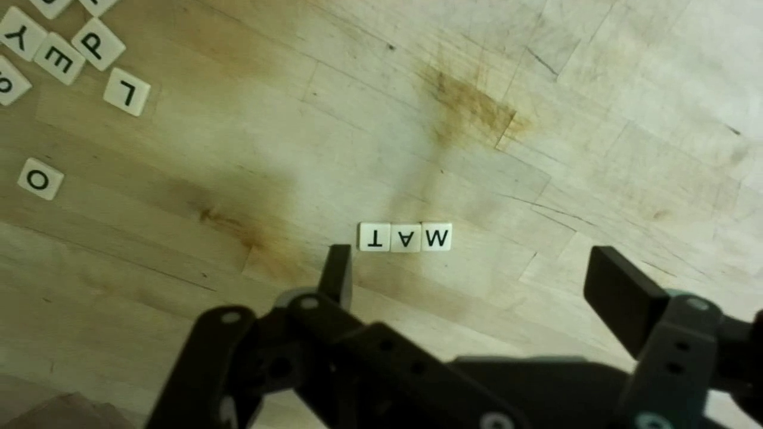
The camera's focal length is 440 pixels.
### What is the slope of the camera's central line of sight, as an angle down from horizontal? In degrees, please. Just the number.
67

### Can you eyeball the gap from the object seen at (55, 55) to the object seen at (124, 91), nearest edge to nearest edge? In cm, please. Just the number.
1.3

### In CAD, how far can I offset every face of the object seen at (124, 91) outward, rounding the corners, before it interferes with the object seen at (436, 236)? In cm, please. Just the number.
16.7

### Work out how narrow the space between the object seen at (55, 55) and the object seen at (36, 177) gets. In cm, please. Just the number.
4.9

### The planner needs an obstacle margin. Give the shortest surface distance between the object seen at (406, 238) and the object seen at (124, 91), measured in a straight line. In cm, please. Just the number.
15.1

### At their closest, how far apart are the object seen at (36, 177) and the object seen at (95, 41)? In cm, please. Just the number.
6.4

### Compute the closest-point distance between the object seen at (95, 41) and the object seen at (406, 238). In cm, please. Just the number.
17.0

